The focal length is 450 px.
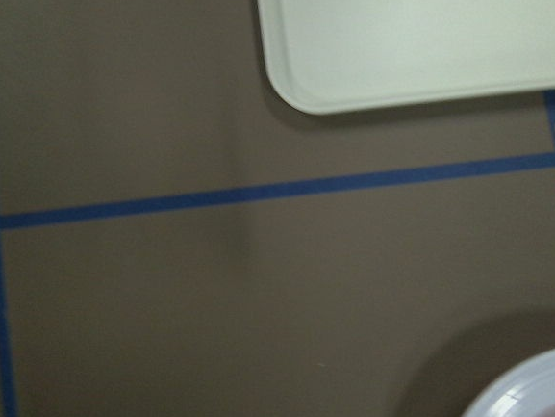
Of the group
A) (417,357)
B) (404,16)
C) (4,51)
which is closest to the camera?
(417,357)

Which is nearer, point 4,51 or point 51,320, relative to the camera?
point 51,320

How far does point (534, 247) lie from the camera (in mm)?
300

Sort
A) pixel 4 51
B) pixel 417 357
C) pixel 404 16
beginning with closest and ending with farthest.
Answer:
pixel 417 357
pixel 404 16
pixel 4 51

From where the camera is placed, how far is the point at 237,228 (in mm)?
318

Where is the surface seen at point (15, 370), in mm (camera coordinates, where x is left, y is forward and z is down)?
(189, 319, 117)

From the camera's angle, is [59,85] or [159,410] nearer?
[159,410]

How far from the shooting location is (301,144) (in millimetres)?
319

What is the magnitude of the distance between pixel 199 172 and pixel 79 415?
192 millimetres

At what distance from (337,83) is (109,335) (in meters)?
0.243

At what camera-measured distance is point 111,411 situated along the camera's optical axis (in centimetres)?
31.1

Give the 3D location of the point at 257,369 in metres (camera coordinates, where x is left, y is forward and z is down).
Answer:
(0.014, 0.307, 0.111)

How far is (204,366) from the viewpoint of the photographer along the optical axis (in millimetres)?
310

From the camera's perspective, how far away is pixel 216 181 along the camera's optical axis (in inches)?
12.68

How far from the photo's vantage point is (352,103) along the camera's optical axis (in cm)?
31.6

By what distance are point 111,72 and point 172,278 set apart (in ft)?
0.531

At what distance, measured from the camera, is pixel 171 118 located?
1.080ft

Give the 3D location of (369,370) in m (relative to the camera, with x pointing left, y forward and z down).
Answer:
(-0.062, 0.301, 0.109)

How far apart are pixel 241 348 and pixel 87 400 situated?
4.60 inches

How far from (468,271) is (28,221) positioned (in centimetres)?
31.7

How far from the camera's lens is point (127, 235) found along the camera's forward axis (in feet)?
1.062

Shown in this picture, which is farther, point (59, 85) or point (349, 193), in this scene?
point (59, 85)

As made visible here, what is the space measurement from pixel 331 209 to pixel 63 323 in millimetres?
209
